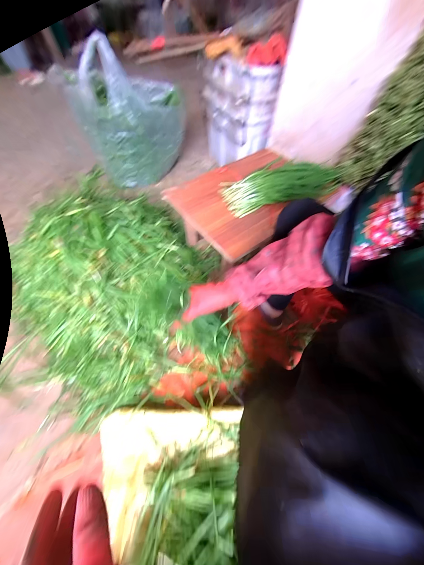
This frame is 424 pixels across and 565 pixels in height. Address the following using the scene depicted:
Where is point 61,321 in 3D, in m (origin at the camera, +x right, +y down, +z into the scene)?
(-0.497, 0.130, 0.626)

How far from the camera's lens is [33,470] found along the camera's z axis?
0.51 m

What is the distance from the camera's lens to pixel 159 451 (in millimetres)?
522

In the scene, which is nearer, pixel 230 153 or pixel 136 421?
pixel 136 421

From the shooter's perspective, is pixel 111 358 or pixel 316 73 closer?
pixel 111 358

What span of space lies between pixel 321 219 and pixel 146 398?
0.66 metres

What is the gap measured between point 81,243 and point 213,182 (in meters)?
0.49

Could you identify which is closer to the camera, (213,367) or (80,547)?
(80,547)

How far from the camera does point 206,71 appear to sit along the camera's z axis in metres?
0.93

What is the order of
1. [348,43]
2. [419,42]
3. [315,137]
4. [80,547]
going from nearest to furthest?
1. [80,547]
2. [419,42]
3. [315,137]
4. [348,43]

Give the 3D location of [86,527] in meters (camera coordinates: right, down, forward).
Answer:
(-0.093, 0.184, 0.142)

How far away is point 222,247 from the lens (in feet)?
1.79

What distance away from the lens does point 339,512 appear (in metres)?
0.17

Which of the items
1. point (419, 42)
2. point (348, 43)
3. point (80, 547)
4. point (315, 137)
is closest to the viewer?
point (80, 547)

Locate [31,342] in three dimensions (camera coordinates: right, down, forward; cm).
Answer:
(-64.4, 21.4, 67.7)

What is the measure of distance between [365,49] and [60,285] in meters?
1.67

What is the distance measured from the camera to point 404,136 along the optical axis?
548mm

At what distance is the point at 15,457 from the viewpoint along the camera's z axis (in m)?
0.53

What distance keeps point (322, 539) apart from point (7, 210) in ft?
5.18

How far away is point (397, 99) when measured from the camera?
0.53 metres

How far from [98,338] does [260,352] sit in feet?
1.82

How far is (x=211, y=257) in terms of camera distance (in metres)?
0.85

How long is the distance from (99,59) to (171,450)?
130.6 cm
